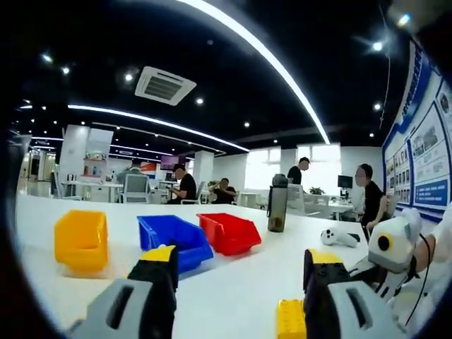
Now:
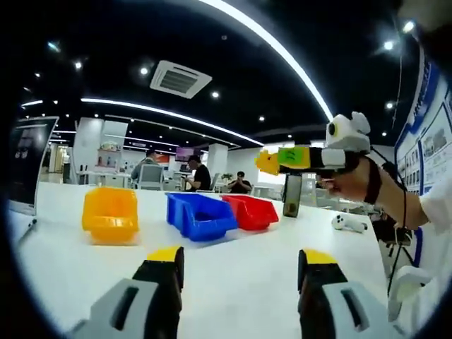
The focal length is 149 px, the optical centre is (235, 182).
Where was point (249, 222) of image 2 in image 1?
[228, 246]
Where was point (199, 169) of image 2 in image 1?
[184, 178]
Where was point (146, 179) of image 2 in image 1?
[131, 189]
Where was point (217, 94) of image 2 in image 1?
[201, 101]
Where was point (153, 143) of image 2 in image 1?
[139, 150]
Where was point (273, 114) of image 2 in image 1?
[259, 120]
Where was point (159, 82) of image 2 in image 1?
[143, 89]
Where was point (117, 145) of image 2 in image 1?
[103, 154]
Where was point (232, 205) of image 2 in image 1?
[209, 229]
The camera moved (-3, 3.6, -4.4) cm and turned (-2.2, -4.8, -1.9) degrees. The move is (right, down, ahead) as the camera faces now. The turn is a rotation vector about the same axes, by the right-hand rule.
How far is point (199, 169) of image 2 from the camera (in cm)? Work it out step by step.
In image 1: (184, 178)
Lens distortion: small
Without the rotation = (184, 178) rotated by (2.2, 4.8, 1.9) degrees = (198, 171)
Parallax in y = 171 − 169 = 2 px, too small to triangulate
Depth by eye ≈ 264.4 cm
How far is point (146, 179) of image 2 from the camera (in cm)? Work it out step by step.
In image 1: (131, 189)
Lens distortion: too large to triangulate
Depth by eye ≈ 227.9 cm
